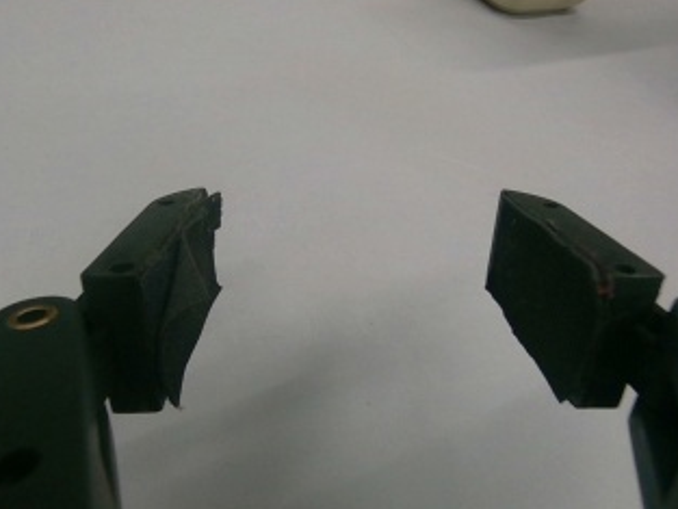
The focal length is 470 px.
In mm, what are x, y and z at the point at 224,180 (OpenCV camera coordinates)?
(-42, -27, 172)

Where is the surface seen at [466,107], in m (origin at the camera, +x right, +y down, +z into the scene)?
(0.062, -0.072, 0.230)

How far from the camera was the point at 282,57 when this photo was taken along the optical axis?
232 millimetres

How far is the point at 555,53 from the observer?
0.927 feet

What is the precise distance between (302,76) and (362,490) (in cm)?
18.1

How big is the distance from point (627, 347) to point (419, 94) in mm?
180

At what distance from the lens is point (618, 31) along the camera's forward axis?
31.9 centimetres

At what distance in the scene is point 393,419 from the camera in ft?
0.414

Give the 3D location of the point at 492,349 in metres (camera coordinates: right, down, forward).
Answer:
(0.047, 0.029, 0.145)

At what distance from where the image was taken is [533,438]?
12.9 cm

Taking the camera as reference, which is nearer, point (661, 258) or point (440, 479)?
point (440, 479)

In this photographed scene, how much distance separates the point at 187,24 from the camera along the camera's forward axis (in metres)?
0.237

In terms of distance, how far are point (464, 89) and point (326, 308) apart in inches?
6.04

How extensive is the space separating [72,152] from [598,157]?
0.738 feet

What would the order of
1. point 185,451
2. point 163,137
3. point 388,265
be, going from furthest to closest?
point 163,137, point 388,265, point 185,451

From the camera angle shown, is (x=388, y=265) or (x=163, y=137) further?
(x=163, y=137)

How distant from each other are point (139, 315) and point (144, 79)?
165mm

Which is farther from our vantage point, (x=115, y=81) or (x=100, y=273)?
(x=115, y=81)

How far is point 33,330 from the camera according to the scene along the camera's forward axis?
68 mm

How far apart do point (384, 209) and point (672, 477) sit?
0.412 feet

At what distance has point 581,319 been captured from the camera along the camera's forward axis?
0.258ft

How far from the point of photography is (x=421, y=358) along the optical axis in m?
0.139

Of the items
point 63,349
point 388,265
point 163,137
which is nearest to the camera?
point 63,349
